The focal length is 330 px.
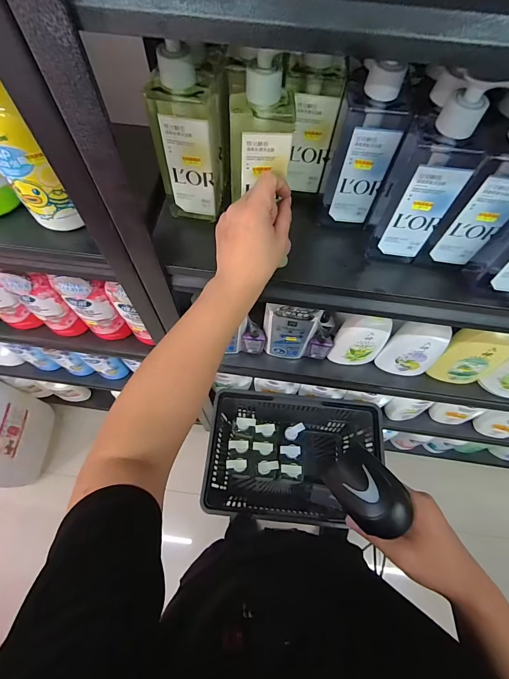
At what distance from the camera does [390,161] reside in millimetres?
390

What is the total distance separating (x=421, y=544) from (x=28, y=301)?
74.7cm

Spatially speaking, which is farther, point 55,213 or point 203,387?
point 55,213

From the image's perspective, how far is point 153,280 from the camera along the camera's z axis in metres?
0.47

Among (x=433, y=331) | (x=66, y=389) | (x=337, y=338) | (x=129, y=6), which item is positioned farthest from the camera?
(x=66, y=389)

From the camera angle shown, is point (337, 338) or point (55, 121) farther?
point (337, 338)

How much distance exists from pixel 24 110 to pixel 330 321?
1.901 feet

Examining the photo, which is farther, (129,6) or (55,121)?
(55,121)

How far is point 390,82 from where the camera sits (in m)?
0.33

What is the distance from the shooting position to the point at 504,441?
1067 mm

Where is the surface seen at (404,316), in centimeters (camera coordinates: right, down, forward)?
(21.6, -3.3, 47.6)

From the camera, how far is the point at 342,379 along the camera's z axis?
798 mm

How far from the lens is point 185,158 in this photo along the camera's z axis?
39.6cm

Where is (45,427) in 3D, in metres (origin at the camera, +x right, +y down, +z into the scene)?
(-0.896, 0.376, 1.418)

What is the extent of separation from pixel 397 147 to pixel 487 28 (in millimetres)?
183

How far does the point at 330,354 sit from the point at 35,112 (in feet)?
2.04

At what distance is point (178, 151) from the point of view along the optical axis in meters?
0.39

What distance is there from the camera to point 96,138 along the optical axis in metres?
0.28

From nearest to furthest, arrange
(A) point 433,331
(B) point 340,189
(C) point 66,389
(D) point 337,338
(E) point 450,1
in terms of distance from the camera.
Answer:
1. (E) point 450,1
2. (B) point 340,189
3. (A) point 433,331
4. (D) point 337,338
5. (C) point 66,389

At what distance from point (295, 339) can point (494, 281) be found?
0.36m

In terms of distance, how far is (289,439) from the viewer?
953 mm

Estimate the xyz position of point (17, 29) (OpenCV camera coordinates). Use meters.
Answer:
(-0.159, -0.208, 0.222)

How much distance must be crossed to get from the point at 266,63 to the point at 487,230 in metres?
0.30
